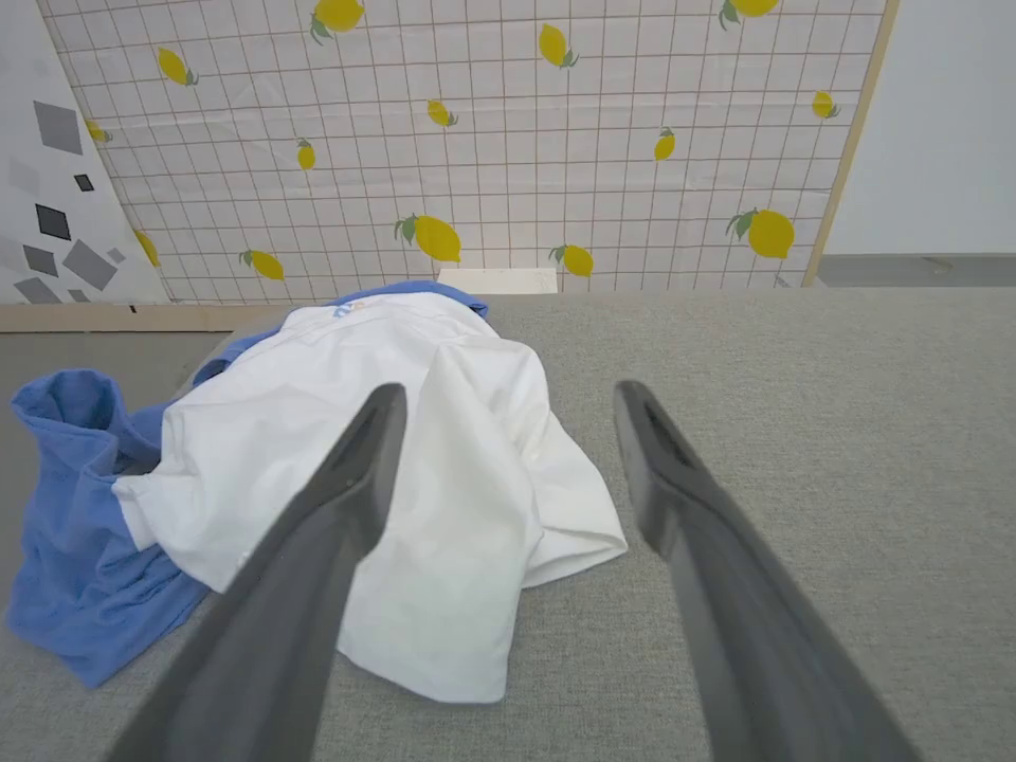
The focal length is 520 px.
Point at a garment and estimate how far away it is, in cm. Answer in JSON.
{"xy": [103, 594], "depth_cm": 24.2}
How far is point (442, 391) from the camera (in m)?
0.253
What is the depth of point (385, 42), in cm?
77.1
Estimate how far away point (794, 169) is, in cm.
83.7
